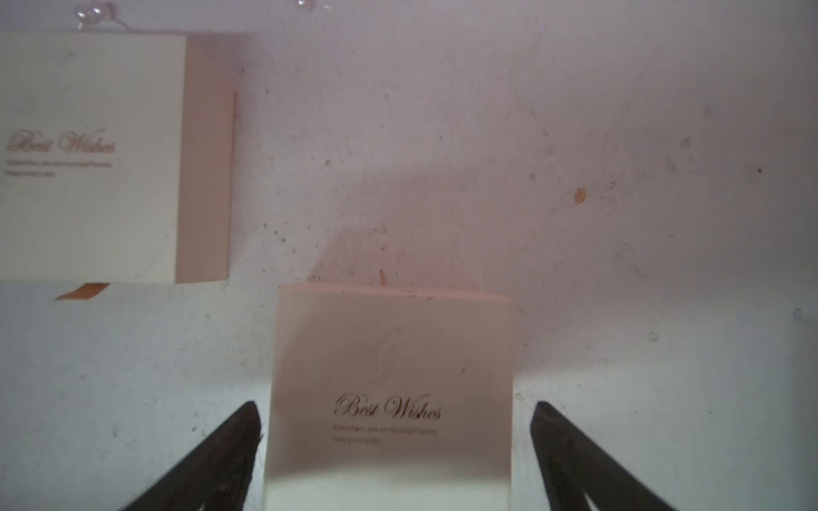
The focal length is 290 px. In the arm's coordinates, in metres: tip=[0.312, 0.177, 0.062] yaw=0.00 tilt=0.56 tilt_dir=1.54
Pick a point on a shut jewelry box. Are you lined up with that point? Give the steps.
Shut jewelry box: at (391, 386)
Spot straight below the gripper: (397, 403)
Gap right in the image ≈ -0.002 m
Gap up in the image ≈ 0.006 m
Image right, in the arm's axes = (cos(yaw), sin(yaw)) = (cos(0.00), sin(0.00)) = (1.000, 0.000)
Image up, in the arm's axes = (-sin(yaw), cos(yaw)) = (0.000, 1.000)
Move = gap right * image right + gap up * image up = -0.002 * (1.000, 0.000) + 0.006 * (0.000, 1.000) = (-0.002, 0.006) m
New position = tip + move = (0.312, 0.177) + (-0.002, 0.006) = (0.310, 0.183) m
Distance to move = sqrt((-0.002)^2 + 0.006^2) = 0.006 m
Lined up (within 0.02 m)? 0.006 < 0.02, so yes
